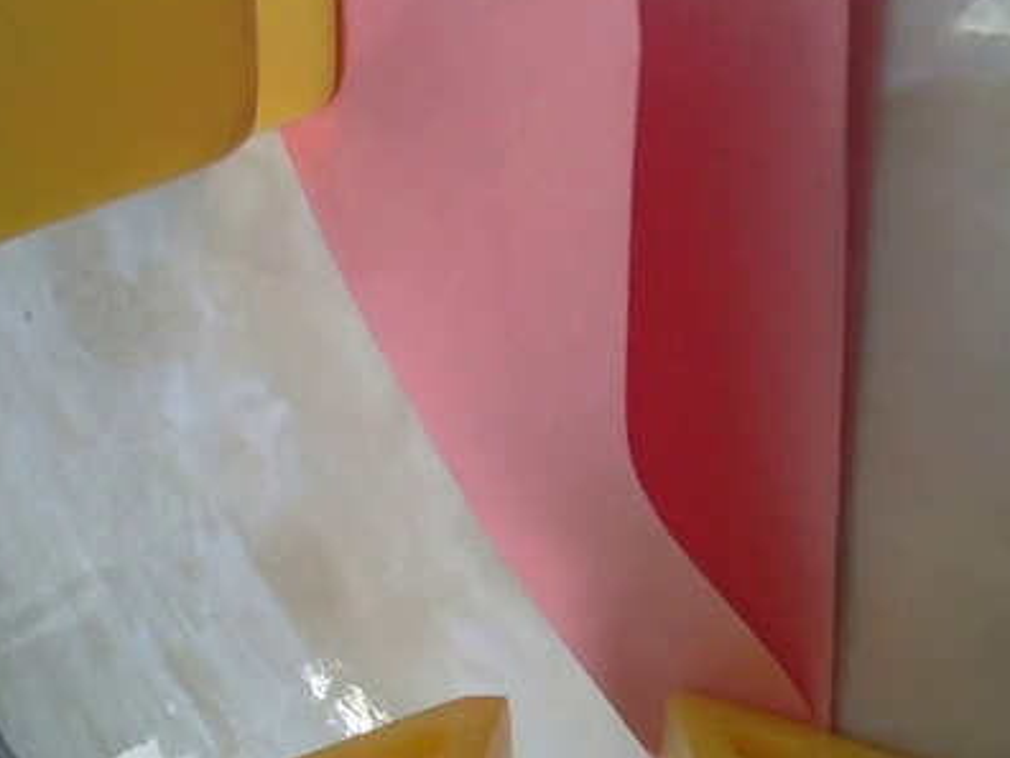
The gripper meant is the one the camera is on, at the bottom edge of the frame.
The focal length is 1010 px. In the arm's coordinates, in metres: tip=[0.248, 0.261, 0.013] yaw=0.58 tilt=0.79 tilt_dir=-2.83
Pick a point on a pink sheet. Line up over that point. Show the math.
Pink sheet: at (572, 172)
Spot straight below the gripper: (628, 720)
Offset right in the picture ≈ -0.004 m
Offset up in the picture ≈ 0.052 m
Picture right, in the arm's axes = (cos(yaw), sin(yaw)) = (cos(0.58), sin(0.58)) = (0.836, 0.548)
Picture up, in the arm's axes = (-sin(yaw), cos(yaw)) = (-0.548, 0.836)
Move = offset right × picture right + offset up × picture up = -0.004 × (0.836, 0.548) + 0.052 × (-0.548, 0.836) = (-0.032, 0.041) m
Goal = tip + move = (0.248, 0.261) + (-0.032, 0.041) = (0.216, 0.302) m
Length of the move = √((-0.032)² + 0.041²) = 0.052 m
Lined up already (within 0.02 m)? 0.052 ≥ 0.02, so no
